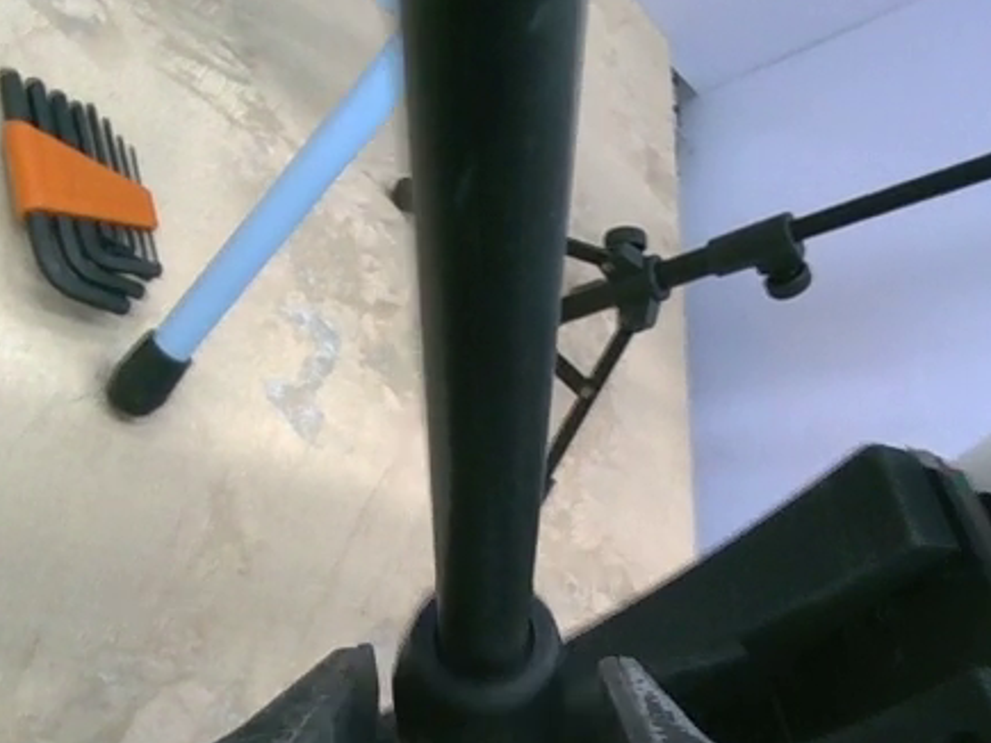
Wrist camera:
jaw tip to the round-base mic holder at [477, 723] distance (millimeters) = 24
